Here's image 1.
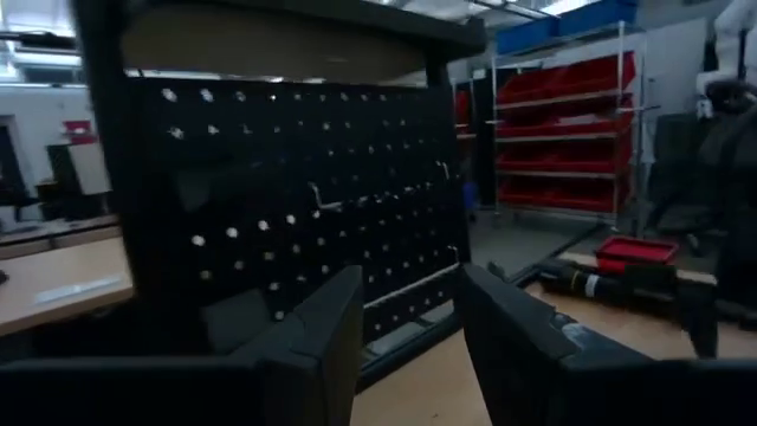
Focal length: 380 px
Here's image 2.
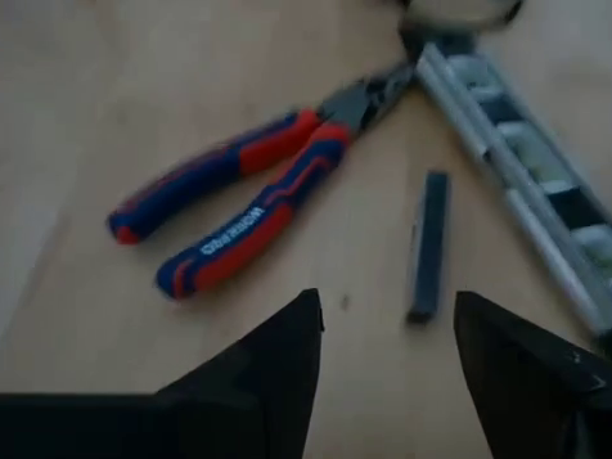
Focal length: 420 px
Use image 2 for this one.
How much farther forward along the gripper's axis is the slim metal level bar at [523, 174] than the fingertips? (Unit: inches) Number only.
3.6
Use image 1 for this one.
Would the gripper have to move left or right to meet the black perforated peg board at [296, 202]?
left
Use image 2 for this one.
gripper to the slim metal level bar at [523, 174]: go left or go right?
right
